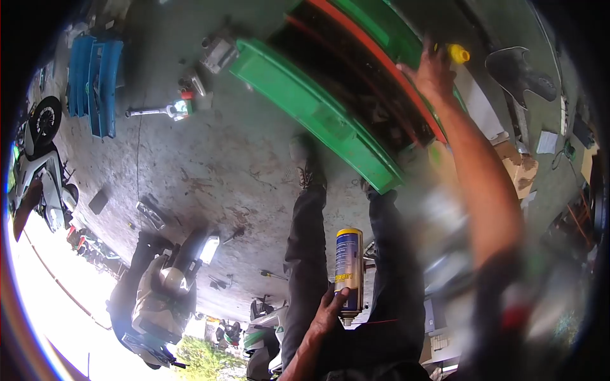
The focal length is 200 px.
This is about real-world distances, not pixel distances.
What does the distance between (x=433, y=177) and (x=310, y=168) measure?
535 millimetres

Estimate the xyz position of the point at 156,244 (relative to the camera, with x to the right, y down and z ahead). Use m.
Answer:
(-1.473, 0.454, 1.440)

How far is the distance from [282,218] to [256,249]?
1.451 ft

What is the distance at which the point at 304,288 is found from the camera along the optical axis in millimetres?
454

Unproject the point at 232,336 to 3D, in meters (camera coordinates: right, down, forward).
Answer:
(-2.182, 4.046, 4.331)

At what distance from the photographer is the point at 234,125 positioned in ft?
2.252

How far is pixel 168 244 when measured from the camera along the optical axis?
150.5cm

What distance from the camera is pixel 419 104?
39.5 cm

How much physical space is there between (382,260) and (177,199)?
1178 mm

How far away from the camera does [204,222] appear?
3.825ft

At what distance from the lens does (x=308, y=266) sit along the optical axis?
0.497 meters

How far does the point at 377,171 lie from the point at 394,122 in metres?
0.225

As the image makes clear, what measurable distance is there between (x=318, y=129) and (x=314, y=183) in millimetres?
261

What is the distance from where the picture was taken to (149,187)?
98.3 cm

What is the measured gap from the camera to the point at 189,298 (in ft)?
3.010

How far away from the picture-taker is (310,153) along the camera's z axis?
69.2cm

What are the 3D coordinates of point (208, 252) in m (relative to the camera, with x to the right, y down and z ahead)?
(-0.845, 0.464, 1.468)
